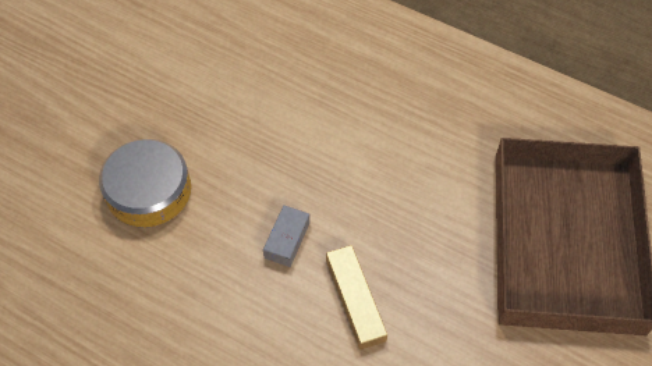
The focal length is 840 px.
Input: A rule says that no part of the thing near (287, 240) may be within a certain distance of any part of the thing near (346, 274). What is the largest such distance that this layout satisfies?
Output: 2.9 cm
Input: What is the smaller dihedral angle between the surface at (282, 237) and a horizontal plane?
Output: 0 deg
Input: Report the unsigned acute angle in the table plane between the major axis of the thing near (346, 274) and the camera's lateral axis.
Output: 71 deg
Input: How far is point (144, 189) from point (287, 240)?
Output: 14.4 cm
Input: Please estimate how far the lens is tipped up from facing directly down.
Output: 31 deg
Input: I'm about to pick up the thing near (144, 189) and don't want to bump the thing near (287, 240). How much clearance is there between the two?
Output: 9.3 cm
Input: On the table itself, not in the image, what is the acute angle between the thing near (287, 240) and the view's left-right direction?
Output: 69 deg
